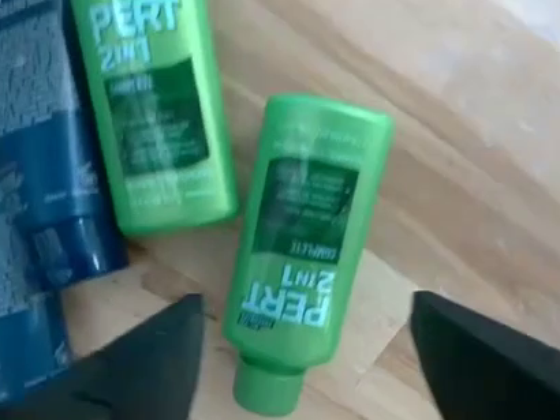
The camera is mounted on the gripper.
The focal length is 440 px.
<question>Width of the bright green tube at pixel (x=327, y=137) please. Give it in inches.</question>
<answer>Approximately 1.3in</answer>
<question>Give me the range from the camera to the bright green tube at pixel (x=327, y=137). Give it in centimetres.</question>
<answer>Approximately 11.9cm</answer>
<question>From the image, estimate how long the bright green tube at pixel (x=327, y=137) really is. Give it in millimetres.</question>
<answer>Approximately 95mm</answer>
